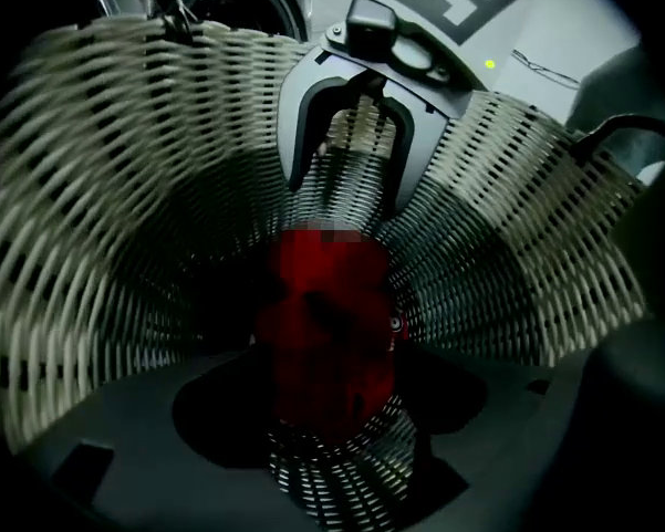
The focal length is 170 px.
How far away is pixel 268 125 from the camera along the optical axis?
151 millimetres

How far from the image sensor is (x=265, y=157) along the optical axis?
17.7cm

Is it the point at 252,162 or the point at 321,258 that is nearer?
the point at 252,162

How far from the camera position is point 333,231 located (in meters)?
0.28

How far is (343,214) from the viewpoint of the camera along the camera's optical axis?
0.931ft

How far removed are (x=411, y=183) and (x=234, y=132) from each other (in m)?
0.18

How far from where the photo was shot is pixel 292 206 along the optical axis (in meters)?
0.26

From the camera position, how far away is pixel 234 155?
148 millimetres

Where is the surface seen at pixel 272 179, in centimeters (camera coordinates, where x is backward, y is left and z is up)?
(-20.6, 8.2, 11.8)

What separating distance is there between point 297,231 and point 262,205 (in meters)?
0.07

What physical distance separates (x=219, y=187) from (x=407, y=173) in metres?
0.19

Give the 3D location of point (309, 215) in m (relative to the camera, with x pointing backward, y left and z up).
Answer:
(-0.282, 0.040, 0.089)

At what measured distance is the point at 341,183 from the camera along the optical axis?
24.6 cm

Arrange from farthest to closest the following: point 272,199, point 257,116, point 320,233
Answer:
point 320,233
point 272,199
point 257,116

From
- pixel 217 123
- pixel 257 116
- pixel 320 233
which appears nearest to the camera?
pixel 217 123

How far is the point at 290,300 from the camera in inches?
8.58

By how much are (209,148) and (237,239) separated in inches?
4.93

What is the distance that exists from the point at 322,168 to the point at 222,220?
156mm

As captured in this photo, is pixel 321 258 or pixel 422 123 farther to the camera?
pixel 321 258

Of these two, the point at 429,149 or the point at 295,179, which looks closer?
the point at 429,149

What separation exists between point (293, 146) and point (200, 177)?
0.11m

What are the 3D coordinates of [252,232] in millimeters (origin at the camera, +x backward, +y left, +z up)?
(-236, 120, 50)

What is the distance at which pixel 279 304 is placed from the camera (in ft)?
0.71
